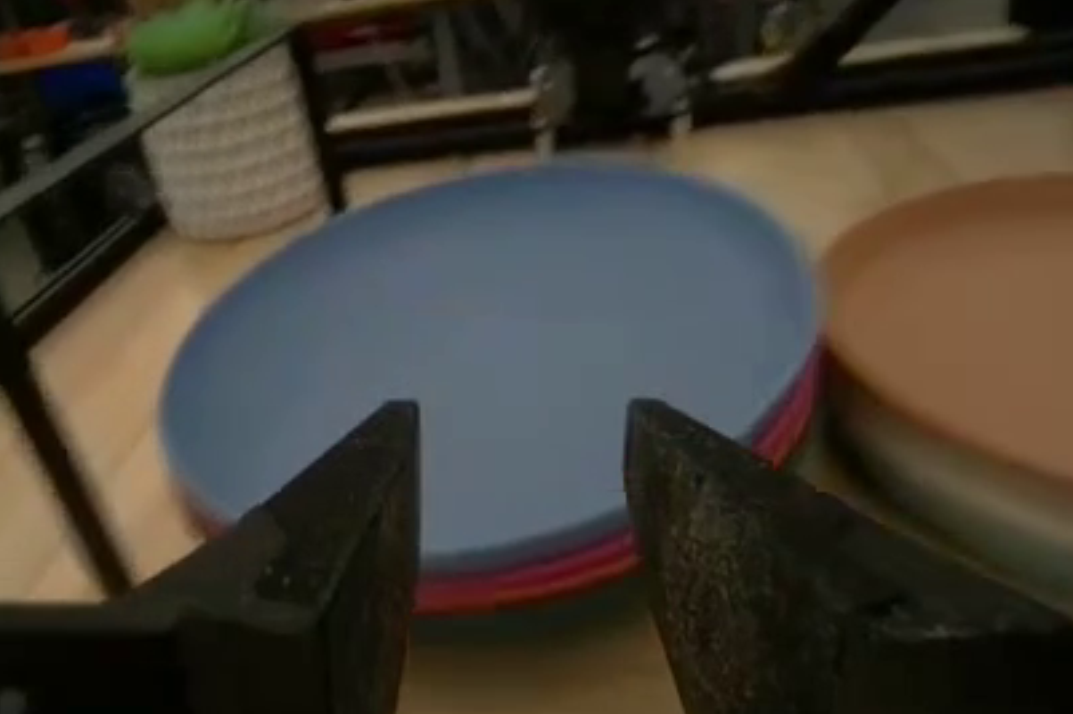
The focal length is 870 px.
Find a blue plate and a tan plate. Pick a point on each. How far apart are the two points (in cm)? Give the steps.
Blue plate: at (525, 298), depth ≈ 33.0 cm
Tan plate: at (1068, 311), depth ≈ 30.6 cm
Gap across the image ≈ 19.2 cm
Depth gap = 33.0 - 30.6 = 2.4 cm
Total distance = sqrt(gap across the image^2 + depth gap^2) = sqrt(19.2^2 + 2.4^2) = 19.3 cm
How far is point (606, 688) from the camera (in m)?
0.215
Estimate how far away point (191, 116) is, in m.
0.628
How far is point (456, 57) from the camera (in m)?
3.146
